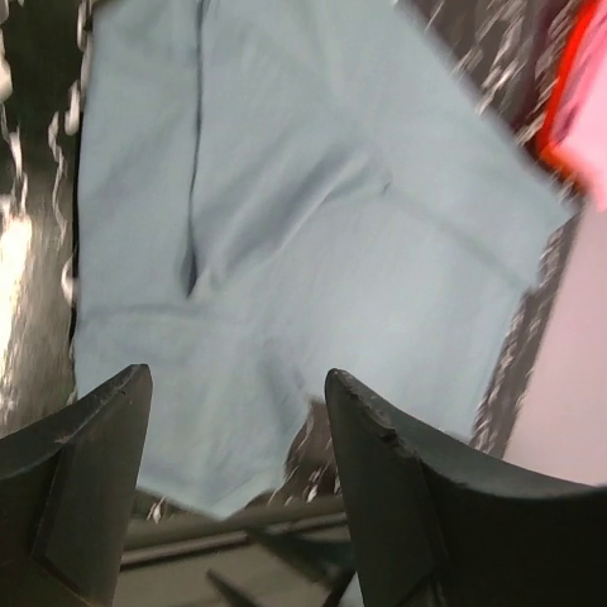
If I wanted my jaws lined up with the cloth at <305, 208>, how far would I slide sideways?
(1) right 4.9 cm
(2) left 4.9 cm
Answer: (1) right 4.9 cm
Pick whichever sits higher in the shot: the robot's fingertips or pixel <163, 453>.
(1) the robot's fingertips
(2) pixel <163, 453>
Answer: (1) the robot's fingertips
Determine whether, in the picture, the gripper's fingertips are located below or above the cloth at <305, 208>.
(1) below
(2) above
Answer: (1) below
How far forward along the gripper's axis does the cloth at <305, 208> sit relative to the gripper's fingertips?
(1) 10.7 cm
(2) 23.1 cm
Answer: (2) 23.1 cm
